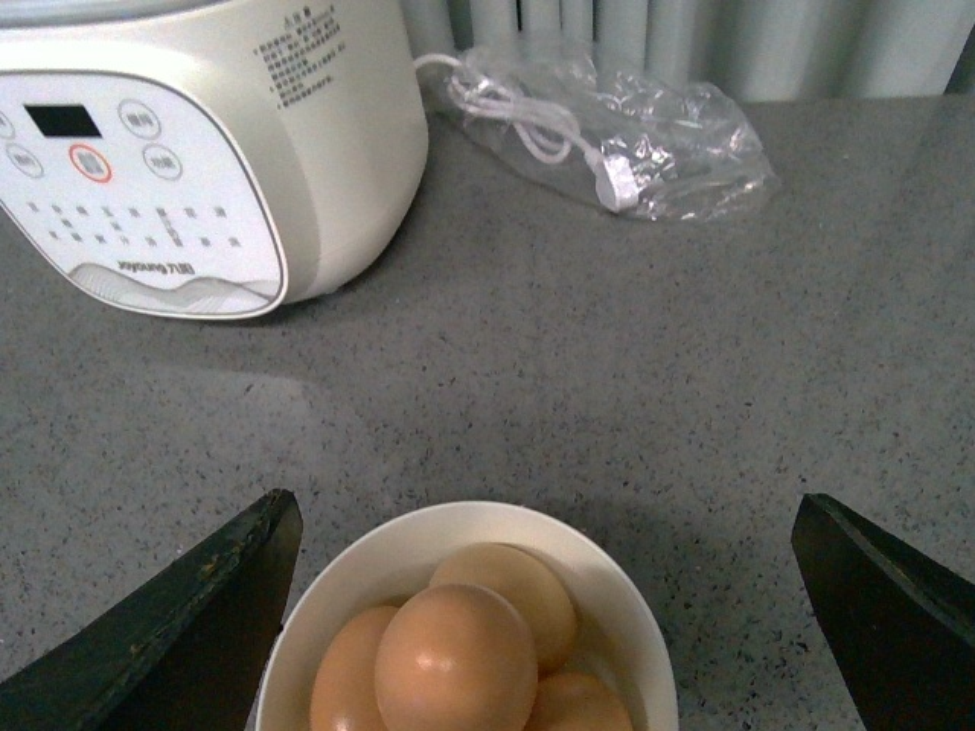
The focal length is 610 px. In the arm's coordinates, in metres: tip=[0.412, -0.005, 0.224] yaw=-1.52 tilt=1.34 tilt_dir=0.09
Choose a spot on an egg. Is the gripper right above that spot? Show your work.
Egg: pixel (454, 661)
Where the gripper would land: (565, 714)
Offset right in the picture ≈ -0.025 m
Offset up in the picture ≈ 0.000 m
Picture right, in the arm's axes = (cos(yaw), sin(yaw)) = (cos(-1.52), sin(-1.52)) = (0.051, -0.999)
Picture up, in the arm's axes = (-sin(yaw), cos(yaw)) = (0.999, 0.051)
Move = offset right * picture right + offset up * picture up = -0.025 * (0.051, -0.999) + 0.000 * (0.999, 0.051) = (-0.001, 0.025) m
Goal = tip + move = (0.412, -0.005) + (-0.001, 0.025) = (0.411, 0.020) m
Length of the move = sqrt((-0.001)^2 + 0.025^2) = 0.025 m
Lined up (within 0.02 m)? 0.025 >= 0.02, so no
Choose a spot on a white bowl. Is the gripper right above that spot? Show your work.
White bowl: pixel (390, 562)
Where the gripper would land: (565, 714)
Offset right in the picture ≈ -0.056 m
Offset up in the picture ≈ 0.049 m
Picture right, in the arm's axes = (cos(yaw), sin(yaw)) = (cos(-1.52), sin(-1.52)) = (0.051, -0.999)
Picture up, in the arm's axes = (-sin(yaw), cos(yaw)) = (0.999, 0.051)
Move = offset right * picture right + offset up * picture up = -0.056 * (0.051, -0.999) + 0.049 * (0.999, 0.051) = (0.046, 0.058) m
Goal = tip + move = (0.412, -0.005) + (0.046, 0.058) = (0.458, 0.053) m
Length of the move = sqrt(0.046^2 + 0.058^2) = 0.074 m
Lined up (within 0.02 m)? 0.074 >= 0.02, so no
